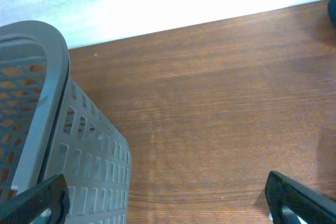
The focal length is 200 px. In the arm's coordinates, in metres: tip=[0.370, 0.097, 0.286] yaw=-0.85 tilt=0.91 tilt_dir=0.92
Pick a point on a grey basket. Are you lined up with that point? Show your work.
Grey basket: pixel (24, 75)
Going straight down, the gripper lands at: (206, 199)
Error right in the image ≈ -0.192 m
Error up in the image ≈ 0.131 m
Image right, in the arm's axes = (cos(yaw), sin(yaw)) = (cos(-0.85), sin(-0.85)) = (0.660, -0.751)
Image up, in the arm's axes = (-sin(yaw), cos(yaw)) = (0.751, 0.660)
Move = error right · image right + error up · image up = -0.192 · (0.660, -0.751) + 0.131 · (0.751, 0.660) = (-0.028, 0.231) m
New position = tip + move = (0.370, 0.097) + (-0.028, 0.231) = (0.342, 0.328) m
Length of the move = √((-0.028)² + 0.231²) = 0.233 m
Lined up (within 0.02 m)? 0.233 ≥ 0.02, so no
